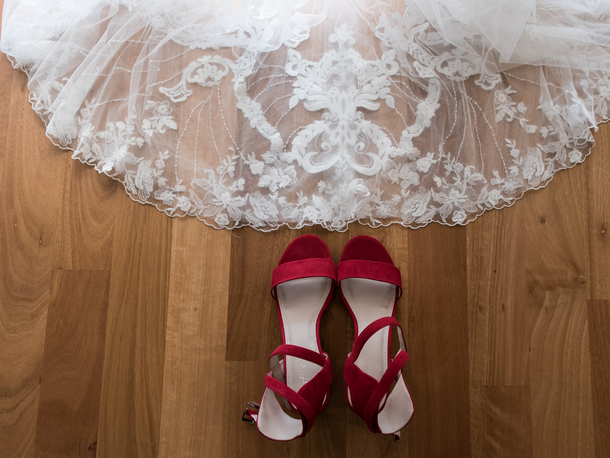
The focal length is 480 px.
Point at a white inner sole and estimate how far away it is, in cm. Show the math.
Pixel: (300, 334)
Endpoints: (276, 439), (310, 276)
Size in pixels = √((310 − 276)² + (439 − 276)²) = 167 px
Actual size ≈ 19.3 cm
Depth = focal length × actual size / size in pixels = 480 × 19.3 / 167 = 55.5 cm
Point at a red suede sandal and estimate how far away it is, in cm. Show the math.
Pixel: (298, 339)
Endpoints: (284, 440), (310, 234)
Size in pixels = √((310 − 284)² + (440 − 234)²) = 208 px
Actual size ≈ 23.8 cm
Depth = focal length × actual size / size in pixels = 480 × 23.8 / 208 = 54.9 cm
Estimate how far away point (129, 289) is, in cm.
56.2
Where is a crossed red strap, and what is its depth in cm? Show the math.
Pixel: (367, 384)
Endpoints: (369, 429), (387, 316)
Size in pixels = √((387 − 369)² + (429 − 316)²) = 114 px
Actual size ≈ 12.1 cm
Depth = focal length × actual size / size in pixels = 480 × 12.1 / 114 = 50.9 cm
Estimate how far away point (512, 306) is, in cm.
56.2
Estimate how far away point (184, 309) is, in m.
0.561
